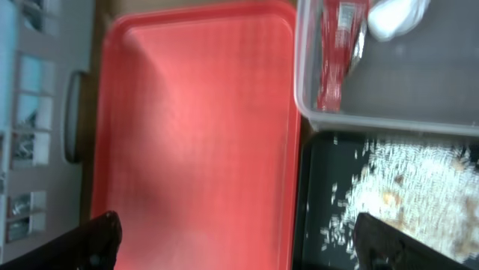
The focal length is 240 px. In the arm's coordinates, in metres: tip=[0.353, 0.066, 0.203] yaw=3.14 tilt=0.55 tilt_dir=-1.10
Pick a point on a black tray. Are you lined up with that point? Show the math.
Black tray: at (330, 164)
Where the gripper would land: (284, 173)
Offset right in the image ~ 0.053 m
Offset up in the image ~ 0.011 m
Image right, in the arm's axes = (cos(yaw), sin(yaw)) = (cos(3.14), sin(3.14)) = (-1.000, 0.002)
Image up, in the arm's axes = (-sin(yaw), cos(yaw)) = (-0.002, -1.000)
Move = offset right * image right + offset up * image up = 0.053 * (-1.000, 0.002) + 0.011 * (-0.002, -1.000) = (-0.053, -0.011) m
Target = tip + move = (0.353, 0.066) + (-0.053, -0.011) = (0.300, 0.055) m
Distance to move = sqrt((-0.053)**2 + (-0.011)**2) = 0.054 m
Lined up (within 0.02 m)? 0.054 >= 0.02, so no
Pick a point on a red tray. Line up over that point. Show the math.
Red tray: at (198, 131)
Where the gripper would land: (284, 173)
Offset right in the image ~ -0.116 m
Offset up in the image ~ 0.053 m
Image right, in the arm's axes = (cos(yaw), sin(yaw)) = (cos(3.14), sin(3.14)) = (-1.000, 0.002)
Image up, in the arm's axes = (-sin(yaw), cos(yaw)) = (-0.002, -1.000)
Move = offset right * image right + offset up * image up = -0.116 * (-1.000, 0.002) + 0.053 * (-0.002, -1.000) = (0.116, -0.053) m
Target = tip + move = (0.353, 0.066) + (0.116, -0.053) = (0.469, 0.013) m
Distance to move = sqrt(0.116**2 + (-0.053)**2) = 0.128 m
Lined up already (within 0.02 m)? 0.128 >= 0.02, so no
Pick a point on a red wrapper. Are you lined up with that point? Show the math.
Red wrapper: at (345, 12)
Where the gripper would land: (284, 173)
Offset right in the image ~ 0.070 m
Offset up in the image ~ 0.180 m
Image right, in the arm's axes = (cos(yaw), sin(yaw)) = (cos(3.14), sin(3.14)) = (-1.000, 0.002)
Image up, in the arm's axes = (-sin(yaw), cos(yaw)) = (-0.002, -1.000)
Move = offset right * image right + offset up * image up = 0.070 * (-1.000, 0.002) + 0.180 * (-0.002, -1.000) = (-0.070, -0.180) m
Target = tip + move = (0.353, 0.066) + (-0.070, -0.180) = (0.283, -0.114) m
Distance to move = sqrt((-0.070)**2 + (-0.180)**2) = 0.193 m
Lined up (within 0.02 m)? 0.193 >= 0.02, so no
